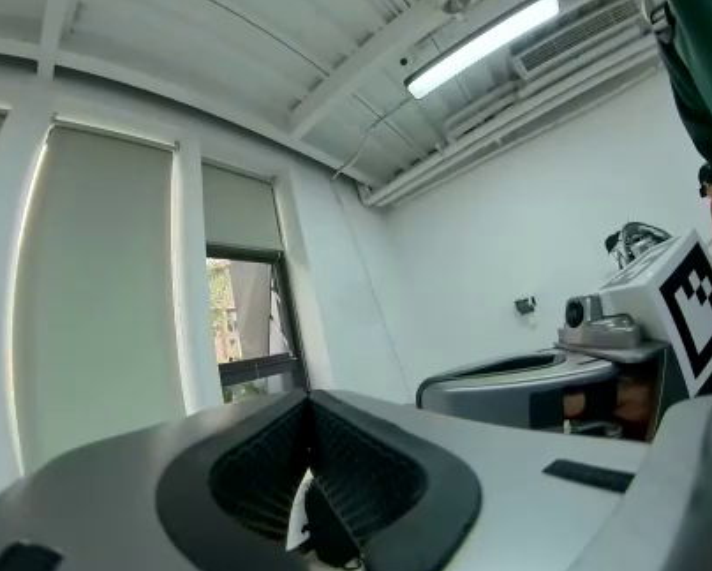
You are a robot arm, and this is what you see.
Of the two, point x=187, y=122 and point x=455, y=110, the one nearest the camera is point x=187, y=122.
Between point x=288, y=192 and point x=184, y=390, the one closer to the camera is point x=184, y=390.
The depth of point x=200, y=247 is 1.15 m.
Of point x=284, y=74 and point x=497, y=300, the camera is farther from point x=497, y=300.
